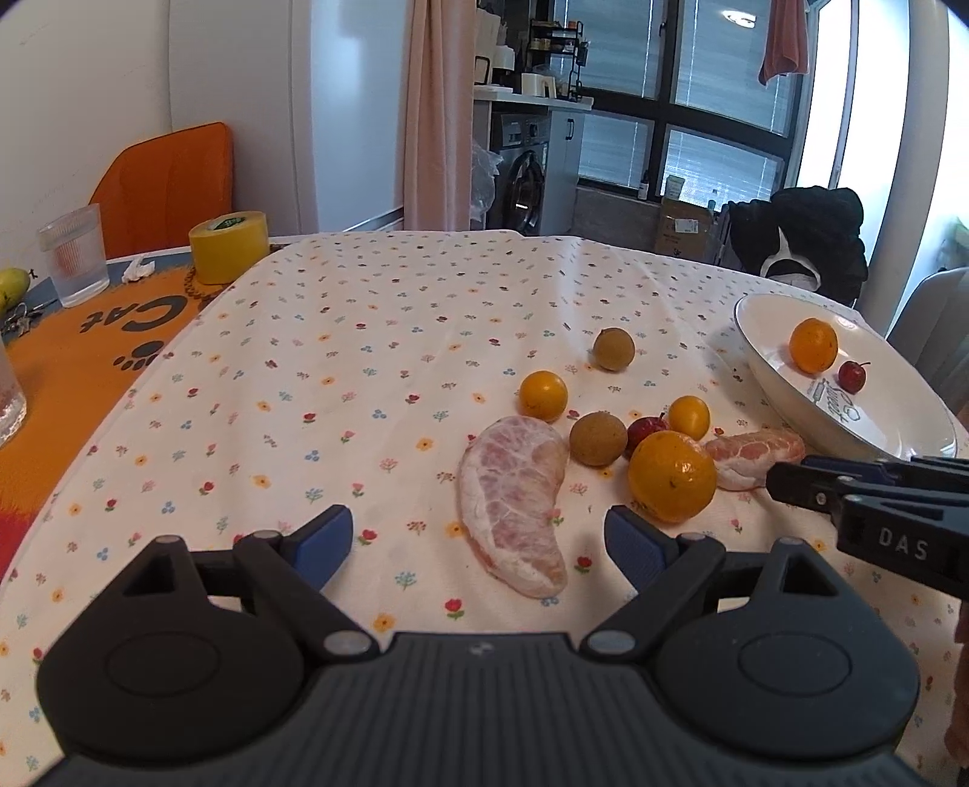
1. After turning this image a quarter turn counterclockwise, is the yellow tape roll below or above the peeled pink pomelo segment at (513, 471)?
below
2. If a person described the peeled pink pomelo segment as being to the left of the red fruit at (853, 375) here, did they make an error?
no
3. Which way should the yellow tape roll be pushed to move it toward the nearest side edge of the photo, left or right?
left
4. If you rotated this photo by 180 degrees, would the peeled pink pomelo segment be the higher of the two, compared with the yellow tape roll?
yes
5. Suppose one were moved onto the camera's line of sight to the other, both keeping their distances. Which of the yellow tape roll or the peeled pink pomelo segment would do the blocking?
the peeled pink pomelo segment
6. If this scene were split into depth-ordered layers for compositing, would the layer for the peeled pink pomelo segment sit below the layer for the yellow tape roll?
no
